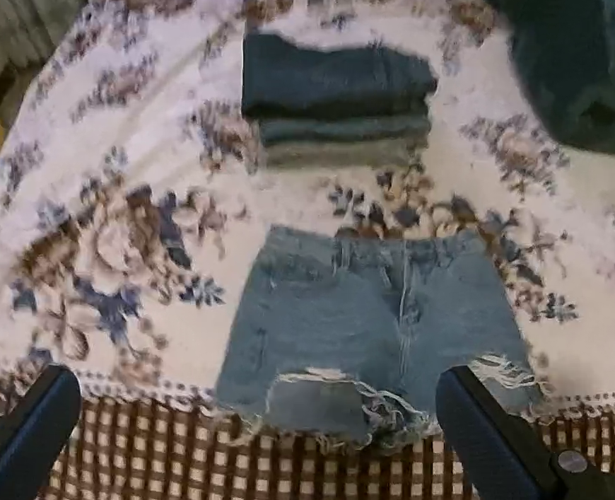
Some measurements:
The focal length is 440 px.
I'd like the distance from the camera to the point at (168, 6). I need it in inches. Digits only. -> 42.7
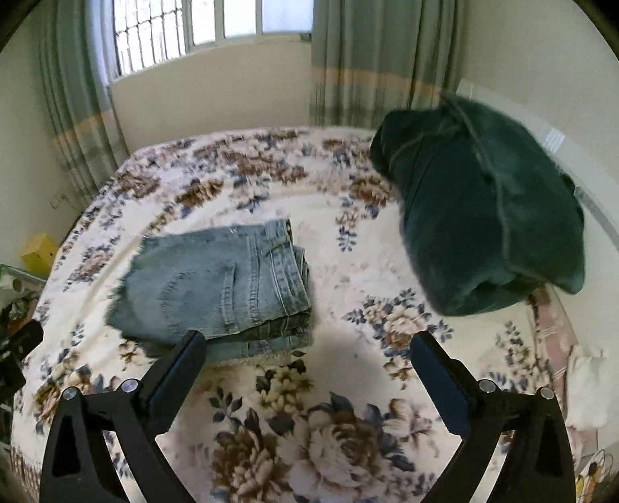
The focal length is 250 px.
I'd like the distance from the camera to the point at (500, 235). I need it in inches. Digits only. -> 14.7
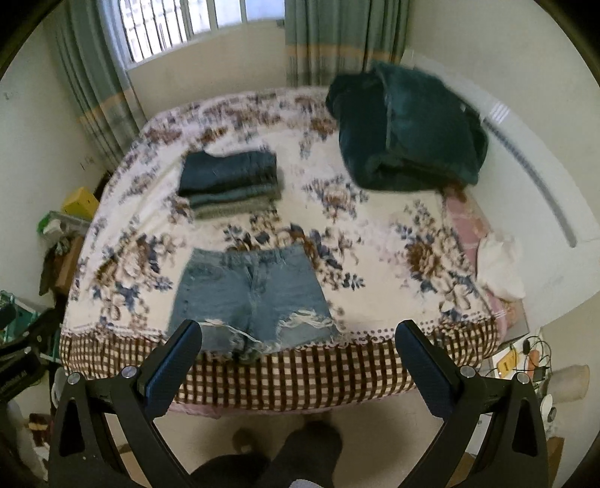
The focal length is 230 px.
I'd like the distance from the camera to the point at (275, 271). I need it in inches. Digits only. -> 25.4
